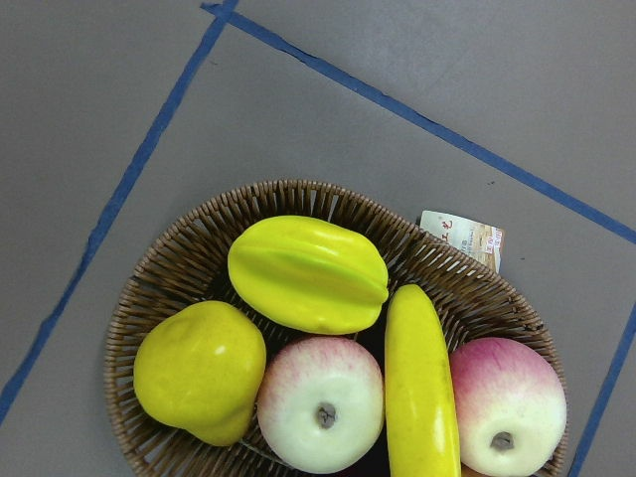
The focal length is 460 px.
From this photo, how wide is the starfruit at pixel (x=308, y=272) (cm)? Roughly 6.9 centimeters.
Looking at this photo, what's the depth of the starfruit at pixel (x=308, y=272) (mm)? 273 millimeters or so.
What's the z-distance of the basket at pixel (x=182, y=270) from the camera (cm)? Approximately 30.7 centimeters.
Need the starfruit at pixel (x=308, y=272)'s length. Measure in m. 0.102 meters end to end.
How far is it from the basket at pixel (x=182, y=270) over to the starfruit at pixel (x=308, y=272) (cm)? 9.2 centimeters
